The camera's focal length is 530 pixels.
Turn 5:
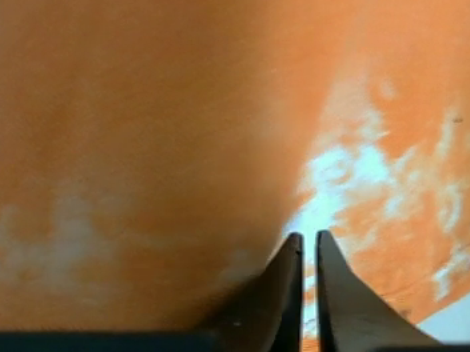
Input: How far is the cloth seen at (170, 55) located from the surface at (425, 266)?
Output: 14.7 centimeters
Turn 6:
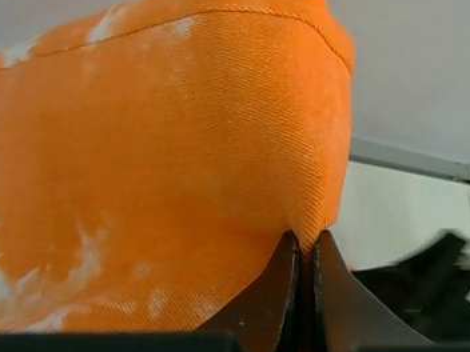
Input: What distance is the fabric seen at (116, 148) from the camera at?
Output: 17.4 centimeters
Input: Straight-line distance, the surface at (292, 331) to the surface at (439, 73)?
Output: 41.2 centimeters
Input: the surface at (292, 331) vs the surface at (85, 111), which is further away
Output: the surface at (85, 111)
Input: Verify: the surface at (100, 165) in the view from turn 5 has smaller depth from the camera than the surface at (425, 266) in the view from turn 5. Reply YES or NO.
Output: YES
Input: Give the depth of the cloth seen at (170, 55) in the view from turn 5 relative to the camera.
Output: 12.6 centimeters
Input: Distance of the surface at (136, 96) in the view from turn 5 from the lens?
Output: 12.3 centimeters
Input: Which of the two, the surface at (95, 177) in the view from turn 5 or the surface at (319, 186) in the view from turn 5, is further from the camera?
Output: the surface at (319, 186) in the view from turn 5
